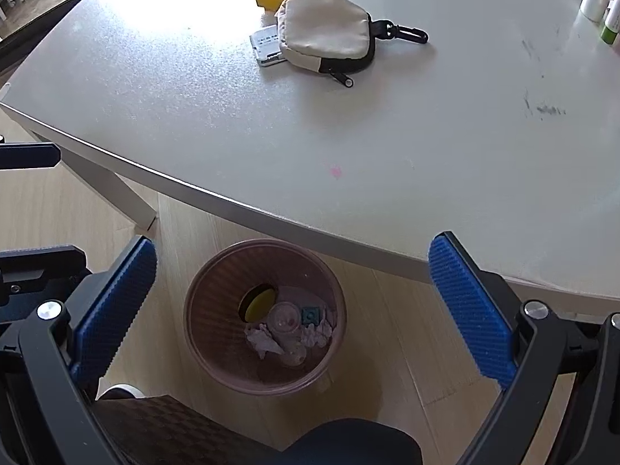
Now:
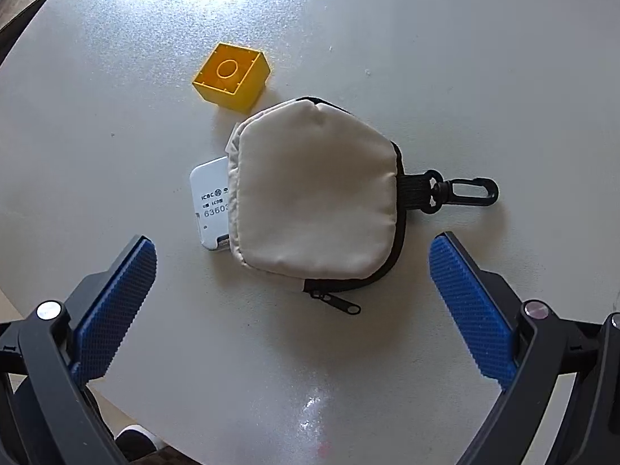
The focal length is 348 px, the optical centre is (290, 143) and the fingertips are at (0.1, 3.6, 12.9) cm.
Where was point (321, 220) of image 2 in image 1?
[329, 35]
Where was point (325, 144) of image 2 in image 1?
[331, 6]
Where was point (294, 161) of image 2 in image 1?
[315, 11]
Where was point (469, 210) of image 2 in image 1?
[410, 44]
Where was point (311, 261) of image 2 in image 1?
[324, 48]
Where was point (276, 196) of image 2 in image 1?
[306, 23]
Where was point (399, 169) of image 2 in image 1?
[369, 19]
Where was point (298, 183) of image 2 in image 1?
[317, 19]
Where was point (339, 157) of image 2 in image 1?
[338, 11]
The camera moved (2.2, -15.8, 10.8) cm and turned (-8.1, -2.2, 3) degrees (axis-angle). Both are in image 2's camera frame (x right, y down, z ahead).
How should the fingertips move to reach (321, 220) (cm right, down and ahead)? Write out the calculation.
In image 1: (329, 35)
Lens distortion: small
With the camera's turn undone = (329, 35) rotated by (8.1, 2.2, -3) degrees = (338, -25)
Disparity in y = -25 − 220 = -245 px
Pixels from centre = -25 − 143 = -168 px
Depth = (focal length × move down − pixels from centre × move ahead) / disparity = (348 × (-15.8) − (-168) × 10.8) / (-245) = (-5498.4 − (-1814.4)) / (-245) = -3684 / (-245) = 15.0 cm
Right of the camera = (x − centre x) × depth / focal length = (321 − 290) × 15.0 / 348 = 1.3 cm
Down from the camera = (y − centre y) × depth / focal length = (220 − 143) × 15.0 / 348 = 3.3 cm
From the fingertips = (right, down, depth) − fingertips = (1.3, 3.3, 15.0) − (0.1, 3.6, 12.9) = (1.2, -0.3, 2.1) cm
If I closed now, would that point be between the fingertips? no
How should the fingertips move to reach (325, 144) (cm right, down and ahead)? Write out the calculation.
In image 1: (331, 6)
Lens distortion: too large to triangulate
Depth by eye ≈ 15.2 cm
Right of the camera = (x − centre x) × depth / focal length = (325 − 290) × 15.2 / 348 = 1.5 cm
Down from the camera = (y − centre y) × depth / focal length = (144 − 143) × 15.2 / 348 = 0.0 cm
From the fingertips = (right, down, depth) − fingertips = (1.5, 0.0, 15.2) − (0.1, 3.6, 12.9) = (1.4, -3.6, 2.3) cm
If I closed now, would that point be between the fingertips? no
